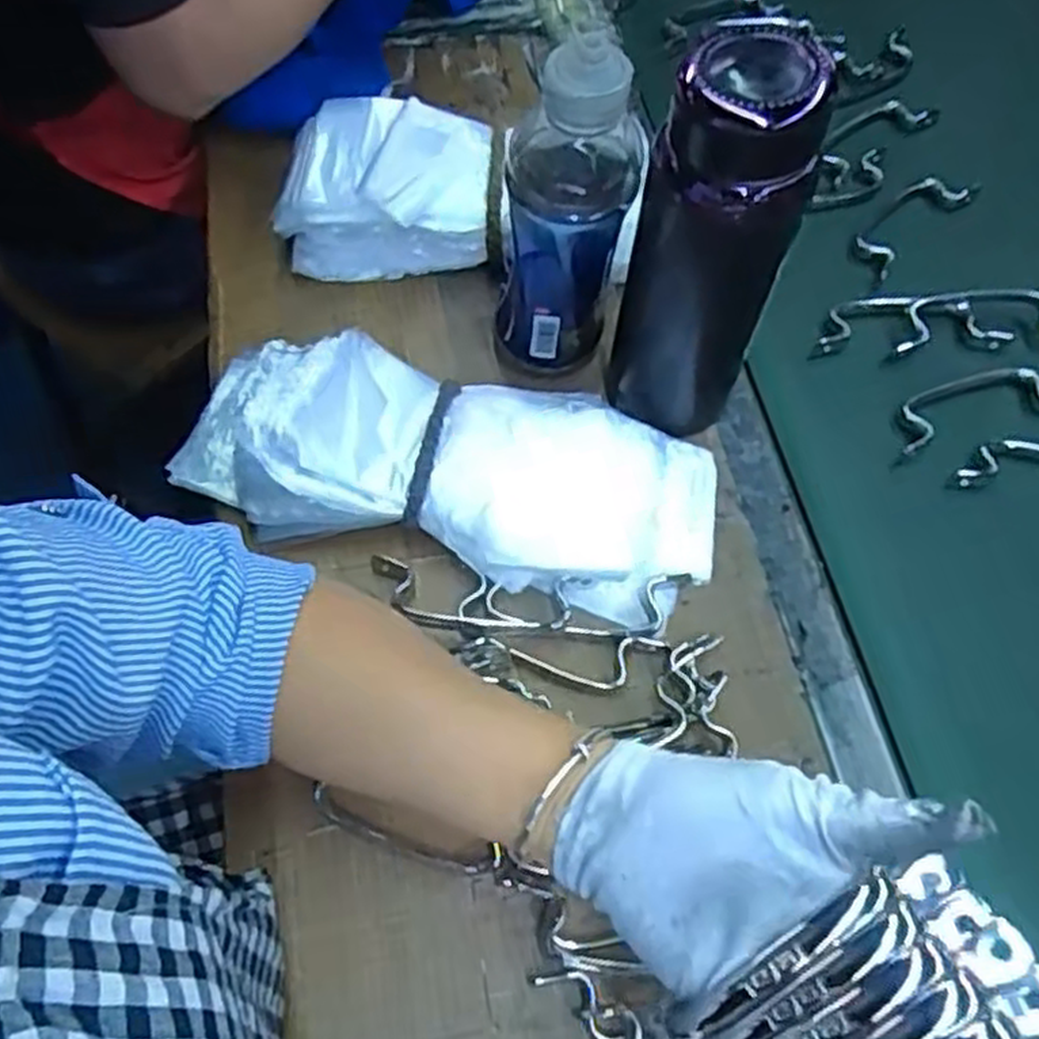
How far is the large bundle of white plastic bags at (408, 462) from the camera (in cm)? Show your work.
Edge pixels: (202, 411), (713, 541)
Actual size ≈ 31.0 cm
Apparent size = √((713 − 202)² + (541 − 411)²) = 527 px
Focal length ≈ 900 px
Depth = focal length × actual size ÷ apparent size = 900 × 31.0 ÷ 527 = 52.9 cm
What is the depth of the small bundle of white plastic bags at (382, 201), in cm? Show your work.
Edge pixels: (274, 208), (490, 208)
Actual size ≈ 15.0 cm
Apparent size = 490 − 274 = 216 px
Depth = focal length × actual size ÷ apparent size = 900 × 15.0 ÷ 216 = 62.5 cm
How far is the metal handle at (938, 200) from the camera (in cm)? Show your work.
Edge pixels: (873, 282), (977, 190)
Actual size ≈ 10.2 cm
Apparent size = √((977 − 873)² + (282 − 190)²) = 139 px
Depth = focal length × actual size ÷ apparent size = 900 × 10.2 ÷ 139 = 66.0 cm
